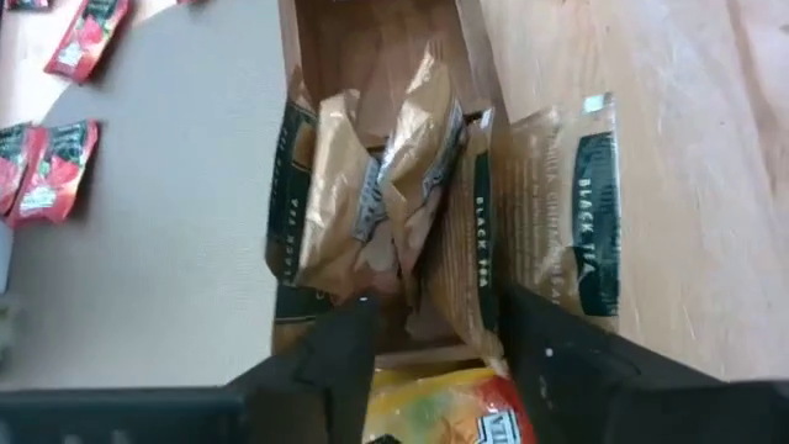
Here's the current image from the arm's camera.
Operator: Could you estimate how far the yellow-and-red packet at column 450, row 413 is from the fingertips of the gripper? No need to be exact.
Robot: About 4 centimetres straight-line.
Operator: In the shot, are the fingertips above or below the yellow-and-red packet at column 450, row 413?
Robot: In the shot, the fingertips are above the yellow-and-red packet at column 450, row 413.
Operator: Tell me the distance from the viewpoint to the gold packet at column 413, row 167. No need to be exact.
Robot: Roughly 10 centimetres from the viewpoint.
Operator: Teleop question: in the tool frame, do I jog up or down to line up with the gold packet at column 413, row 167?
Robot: The gripper should go up.
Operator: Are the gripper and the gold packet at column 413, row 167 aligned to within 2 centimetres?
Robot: No.
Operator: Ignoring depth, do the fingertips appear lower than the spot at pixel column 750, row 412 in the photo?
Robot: No.
